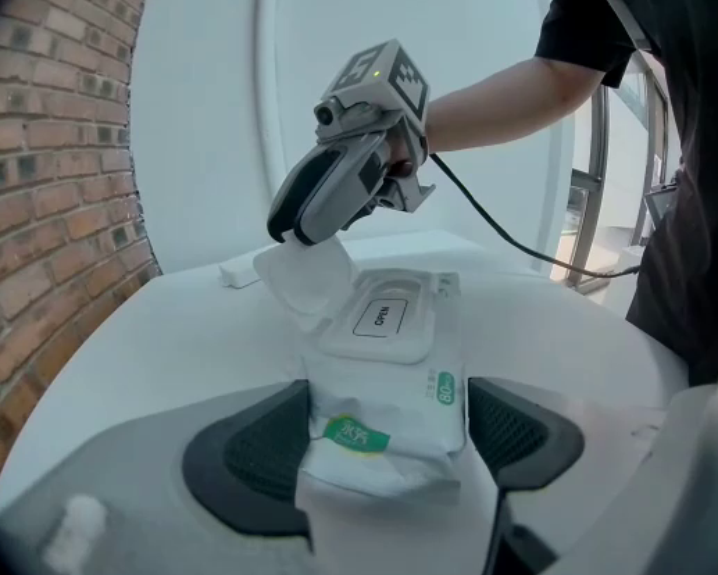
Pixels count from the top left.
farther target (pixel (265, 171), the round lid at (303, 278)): Pixel (265, 171)
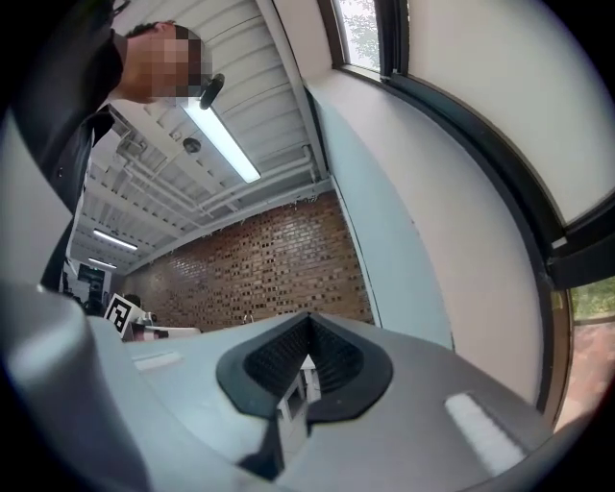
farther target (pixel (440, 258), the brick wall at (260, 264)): The brick wall at (260, 264)
